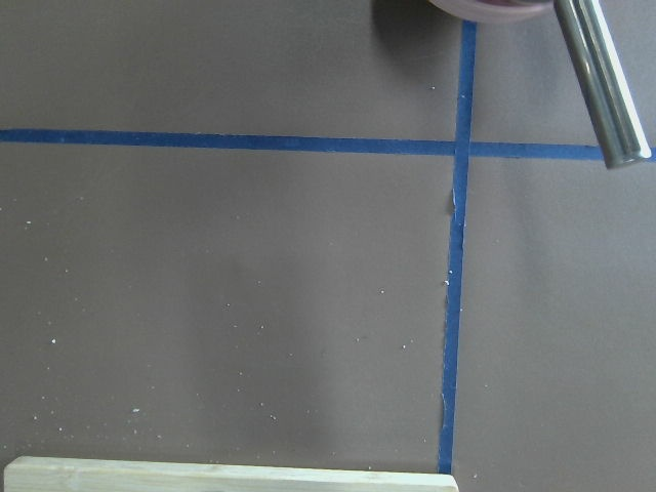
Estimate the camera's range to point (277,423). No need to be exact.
0.35m.
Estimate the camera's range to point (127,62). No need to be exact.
0.34m.
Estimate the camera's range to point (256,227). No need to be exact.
0.34m.
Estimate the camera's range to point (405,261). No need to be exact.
0.34m.
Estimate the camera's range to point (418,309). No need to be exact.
0.34m.
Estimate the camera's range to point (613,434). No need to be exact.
0.34m.
